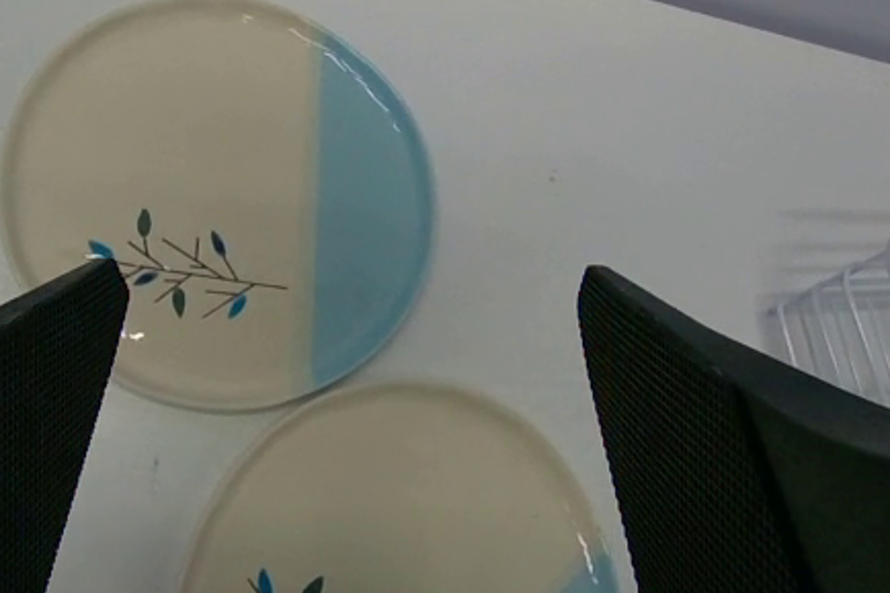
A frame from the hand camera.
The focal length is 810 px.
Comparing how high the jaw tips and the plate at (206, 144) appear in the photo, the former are lower.
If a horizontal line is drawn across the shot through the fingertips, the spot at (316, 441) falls below it.
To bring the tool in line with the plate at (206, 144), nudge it left.
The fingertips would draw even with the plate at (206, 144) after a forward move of 0.183 m.
